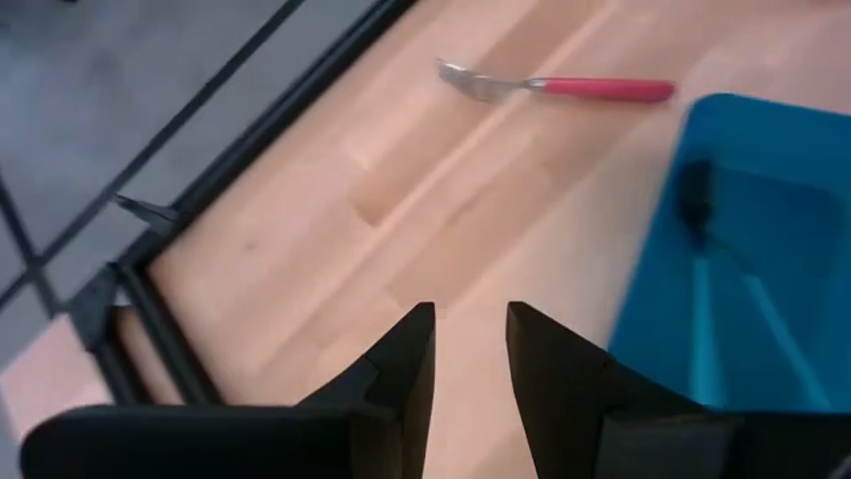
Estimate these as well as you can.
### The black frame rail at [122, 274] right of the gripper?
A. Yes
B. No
B. No

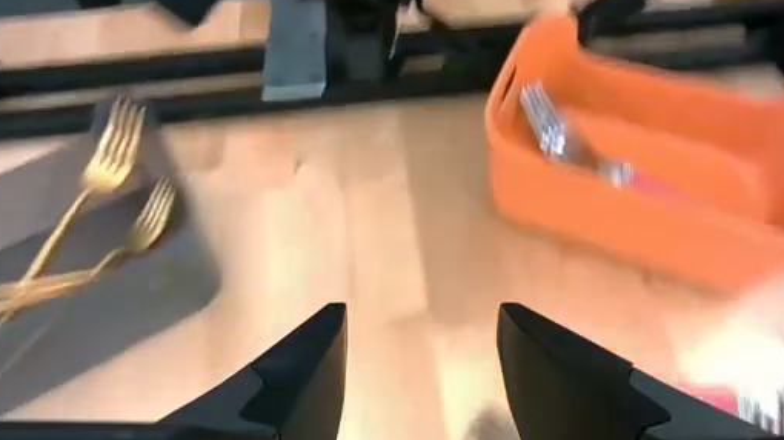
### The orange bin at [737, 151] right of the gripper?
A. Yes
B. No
A. Yes

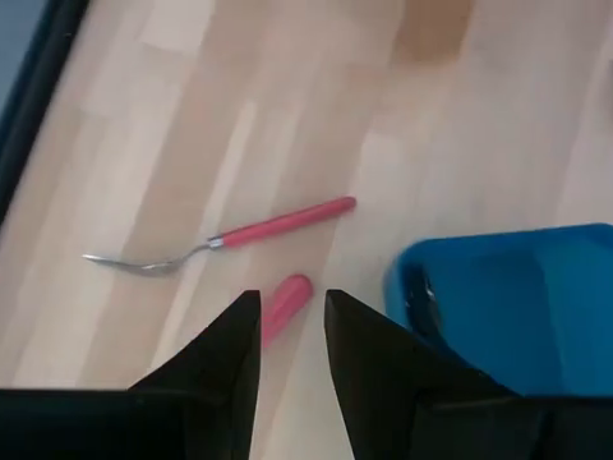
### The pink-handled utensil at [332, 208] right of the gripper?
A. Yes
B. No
A. Yes

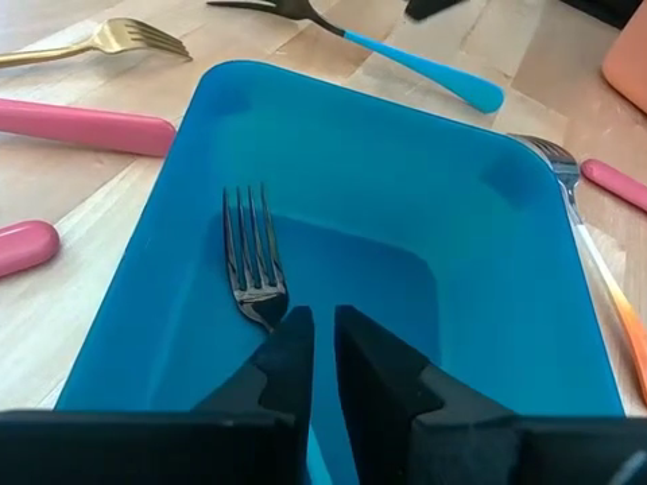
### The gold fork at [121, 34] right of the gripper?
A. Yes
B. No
B. No

